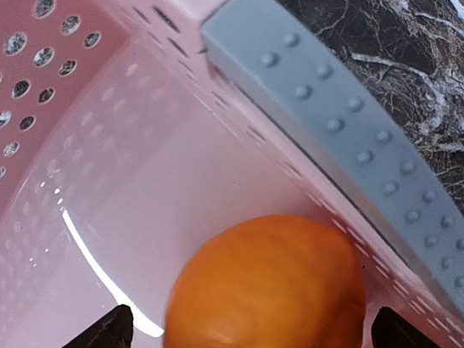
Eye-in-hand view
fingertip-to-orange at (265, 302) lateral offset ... Right 3 millimetres
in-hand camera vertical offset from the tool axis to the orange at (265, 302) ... Up 21 millimetres
